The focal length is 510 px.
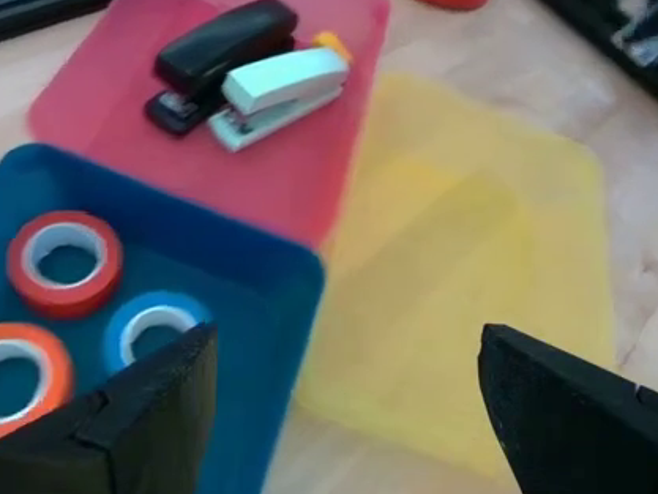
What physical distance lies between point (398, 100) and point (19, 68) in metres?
0.286

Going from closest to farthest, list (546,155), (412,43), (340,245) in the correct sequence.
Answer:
(340,245) → (546,155) → (412,43)

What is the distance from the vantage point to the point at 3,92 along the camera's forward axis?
1.152 feet

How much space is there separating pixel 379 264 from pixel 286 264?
3.93 inches

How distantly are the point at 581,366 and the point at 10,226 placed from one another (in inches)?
11.67

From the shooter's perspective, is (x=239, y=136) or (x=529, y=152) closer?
(x=239, y=136)

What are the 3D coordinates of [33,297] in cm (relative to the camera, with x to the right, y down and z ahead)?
(-16.2, 2.8, 27.0)

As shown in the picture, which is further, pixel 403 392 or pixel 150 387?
pixel 403 392

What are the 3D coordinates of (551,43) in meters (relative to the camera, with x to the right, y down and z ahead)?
(0.252, -0.231, 0.595)

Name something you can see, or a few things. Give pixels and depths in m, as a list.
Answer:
- black stapler (223,56): 0.361 m
- pale mint stapler (284,89): 0.369 m

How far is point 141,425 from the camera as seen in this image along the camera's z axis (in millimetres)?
66

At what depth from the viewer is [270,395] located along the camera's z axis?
293 millimetres

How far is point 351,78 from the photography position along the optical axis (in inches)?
17.56

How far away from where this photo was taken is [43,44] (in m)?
0.380

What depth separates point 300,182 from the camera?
394mm

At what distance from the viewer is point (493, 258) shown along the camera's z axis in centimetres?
41.8

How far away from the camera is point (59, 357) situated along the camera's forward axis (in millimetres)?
260

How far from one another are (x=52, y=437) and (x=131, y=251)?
284mm
